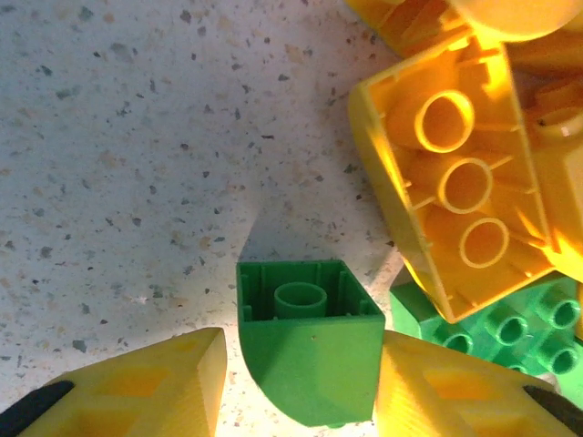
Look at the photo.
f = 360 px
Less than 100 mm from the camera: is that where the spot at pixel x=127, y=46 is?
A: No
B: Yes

B

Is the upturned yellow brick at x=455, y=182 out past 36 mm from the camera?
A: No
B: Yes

B

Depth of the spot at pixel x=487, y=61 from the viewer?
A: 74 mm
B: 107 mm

A

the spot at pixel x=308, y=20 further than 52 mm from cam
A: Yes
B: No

A

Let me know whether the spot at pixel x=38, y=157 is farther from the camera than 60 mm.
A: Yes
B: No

A

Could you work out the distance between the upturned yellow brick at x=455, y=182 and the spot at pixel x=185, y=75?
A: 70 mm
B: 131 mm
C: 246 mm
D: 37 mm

A

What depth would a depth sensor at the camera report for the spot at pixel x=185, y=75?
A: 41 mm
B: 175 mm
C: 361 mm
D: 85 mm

D

